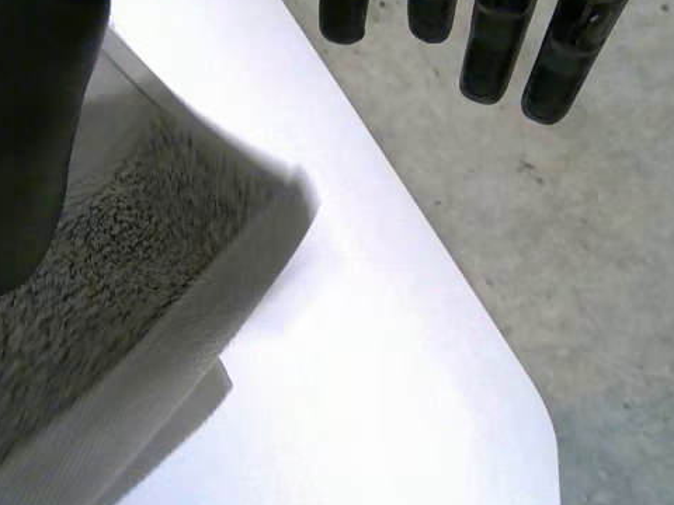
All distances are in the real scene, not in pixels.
For the log: distance between the spot at (339, 261) and the spot at (413, 310)? A rough figure will do. Answer: 0.09 m
Can you see whether the spot at (413, 310) or the spot at (570, 271) is farther from the camera? Answer: The spot at (570, 271)
What is the depth separation between the spot at (323, 368) and the spot at (517, 70), the farther of the two? A rough figure will do. Answer: 0.22 m
